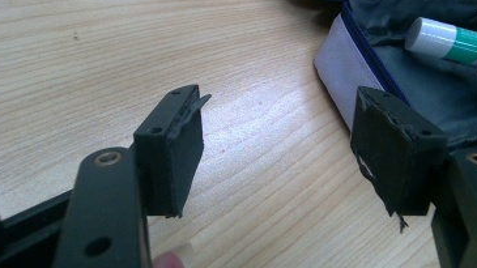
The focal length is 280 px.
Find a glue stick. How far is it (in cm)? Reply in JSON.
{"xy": [460, 43], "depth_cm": 20.5}
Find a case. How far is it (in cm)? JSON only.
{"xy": [401, 52], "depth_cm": 22.9}
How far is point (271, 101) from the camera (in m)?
0.18
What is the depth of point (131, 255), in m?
0.05
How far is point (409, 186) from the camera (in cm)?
7.6
